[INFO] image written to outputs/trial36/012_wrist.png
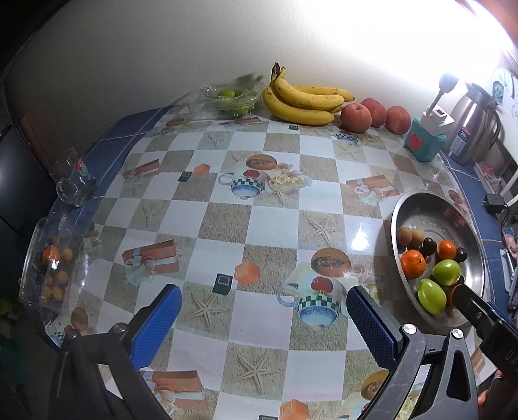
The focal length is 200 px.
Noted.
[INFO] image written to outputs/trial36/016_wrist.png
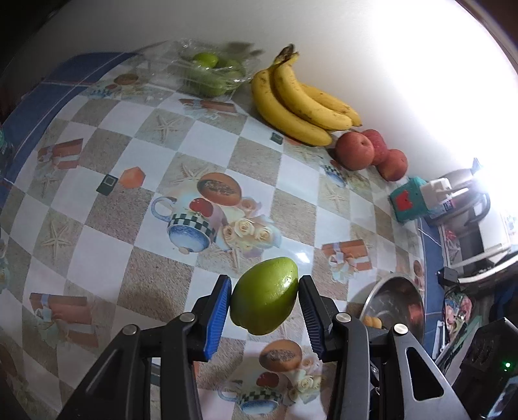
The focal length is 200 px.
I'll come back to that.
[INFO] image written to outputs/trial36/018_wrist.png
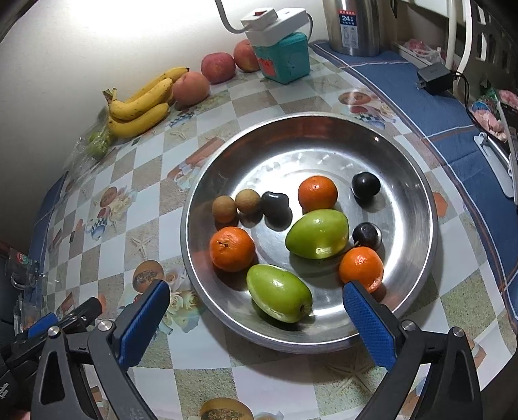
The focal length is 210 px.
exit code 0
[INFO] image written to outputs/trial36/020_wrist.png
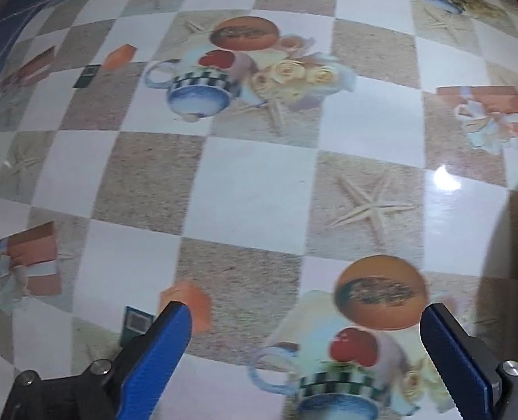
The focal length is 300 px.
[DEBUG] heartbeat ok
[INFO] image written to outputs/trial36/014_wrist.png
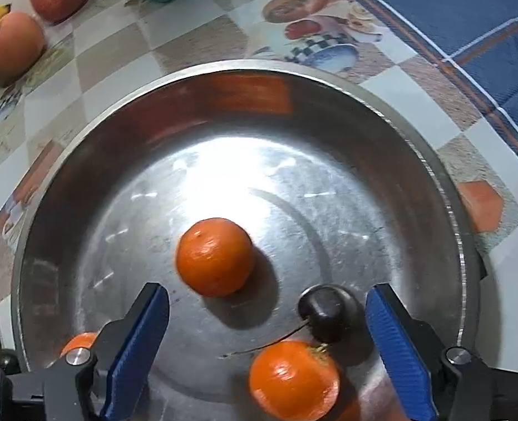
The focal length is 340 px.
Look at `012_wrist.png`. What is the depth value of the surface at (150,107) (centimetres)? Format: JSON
{"result_cm": 50.6}
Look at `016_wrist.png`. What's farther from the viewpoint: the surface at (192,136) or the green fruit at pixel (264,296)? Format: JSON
{"result": "surface at (192,136)"}
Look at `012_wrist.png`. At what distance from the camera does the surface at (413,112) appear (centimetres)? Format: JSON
{"result_cm": 39.4}
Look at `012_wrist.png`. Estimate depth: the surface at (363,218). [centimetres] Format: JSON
{"result_cm": 26.9}
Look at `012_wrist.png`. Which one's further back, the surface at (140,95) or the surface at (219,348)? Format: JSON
{"result": "surface at (140,95)"}
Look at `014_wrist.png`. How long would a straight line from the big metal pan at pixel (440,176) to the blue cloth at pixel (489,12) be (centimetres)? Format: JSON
{"result_cm": 19.3}
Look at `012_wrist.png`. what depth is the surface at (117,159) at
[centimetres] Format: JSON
{"result_cm": 37.4}
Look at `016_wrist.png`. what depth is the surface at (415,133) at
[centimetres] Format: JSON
{"result_cm": 35.0}
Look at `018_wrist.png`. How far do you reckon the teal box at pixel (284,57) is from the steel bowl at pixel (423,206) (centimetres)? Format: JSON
{"result_cm": 29.3}
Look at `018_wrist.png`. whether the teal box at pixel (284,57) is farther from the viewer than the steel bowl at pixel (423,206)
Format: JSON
{"result": true}
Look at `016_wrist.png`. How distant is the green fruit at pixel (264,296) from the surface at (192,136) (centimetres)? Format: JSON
{"result_cm": 22.2}
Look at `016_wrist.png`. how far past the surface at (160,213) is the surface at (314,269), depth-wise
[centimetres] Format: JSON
{"result_cm": 5.1}
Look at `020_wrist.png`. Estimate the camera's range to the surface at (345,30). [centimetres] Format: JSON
{"result_cm": 19.4}
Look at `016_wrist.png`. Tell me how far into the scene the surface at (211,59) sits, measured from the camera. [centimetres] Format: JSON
{"result_cm": 26.5}
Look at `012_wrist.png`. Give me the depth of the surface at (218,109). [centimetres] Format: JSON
{"result_cm": 41.4}
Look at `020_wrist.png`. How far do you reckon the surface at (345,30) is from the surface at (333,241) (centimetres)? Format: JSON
{"result_cm": 16.1}
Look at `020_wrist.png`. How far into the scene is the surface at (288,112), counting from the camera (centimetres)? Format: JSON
{"result_cm": 17.8}
